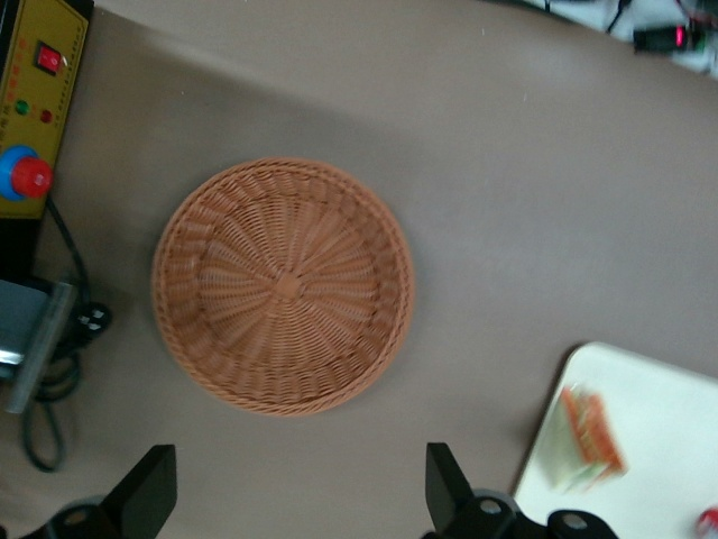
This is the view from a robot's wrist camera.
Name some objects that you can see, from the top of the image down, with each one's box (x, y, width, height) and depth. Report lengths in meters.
1. yellow control box: [0, 0, 89, 219], 0.429 m
2. black electronic device: [633, 25, 74, 29], 0.501 m
3. brown wicker basket: [153, 158, 261, 257], 0.525 m
4. white tray: [515, 344, 203, 195], 0.581 m
5. wrapped sandwich: [546, 387, 81, 104], 0.506 m

